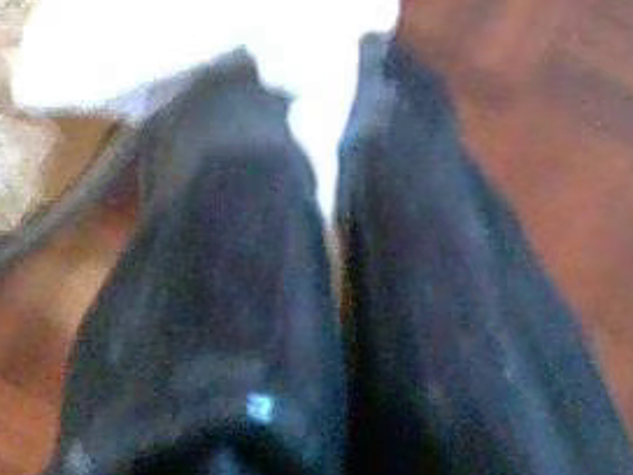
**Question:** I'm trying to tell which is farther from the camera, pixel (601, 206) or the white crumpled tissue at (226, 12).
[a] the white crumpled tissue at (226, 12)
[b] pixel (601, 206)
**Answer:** [b] pixel (601, 206)

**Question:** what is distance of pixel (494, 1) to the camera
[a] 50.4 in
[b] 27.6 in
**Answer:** [b] 27.6 in

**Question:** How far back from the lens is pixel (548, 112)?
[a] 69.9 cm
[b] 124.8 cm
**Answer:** [a] 69.9 cm

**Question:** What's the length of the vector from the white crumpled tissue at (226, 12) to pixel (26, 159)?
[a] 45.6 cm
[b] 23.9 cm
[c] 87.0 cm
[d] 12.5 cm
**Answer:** [a] 45.6 cm

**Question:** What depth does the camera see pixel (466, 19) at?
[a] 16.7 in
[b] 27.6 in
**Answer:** [b] 27.6 in

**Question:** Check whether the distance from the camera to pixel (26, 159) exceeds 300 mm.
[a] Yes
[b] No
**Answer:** [a] Yes

